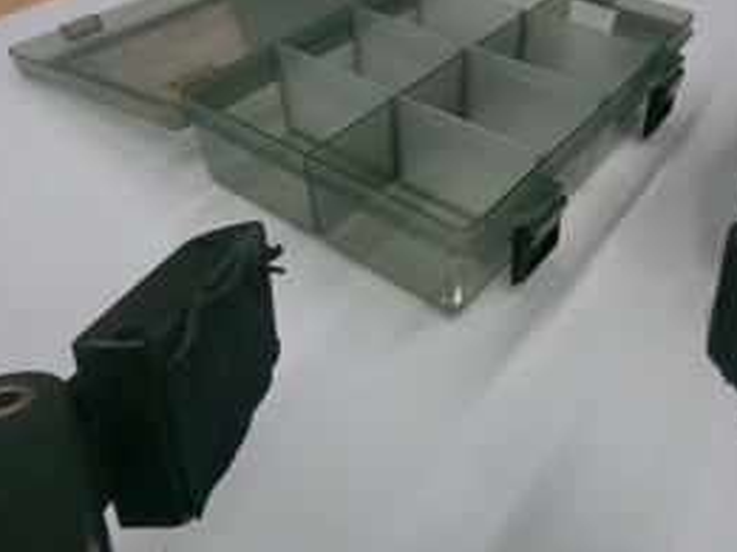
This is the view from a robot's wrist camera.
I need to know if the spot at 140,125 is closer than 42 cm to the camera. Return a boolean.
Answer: true
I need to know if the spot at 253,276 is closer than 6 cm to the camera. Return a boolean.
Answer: false
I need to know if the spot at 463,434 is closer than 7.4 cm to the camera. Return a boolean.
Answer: false
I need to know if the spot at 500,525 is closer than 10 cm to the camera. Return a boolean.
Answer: false
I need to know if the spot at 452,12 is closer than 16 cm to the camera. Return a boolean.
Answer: false
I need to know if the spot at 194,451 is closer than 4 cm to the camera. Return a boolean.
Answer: false
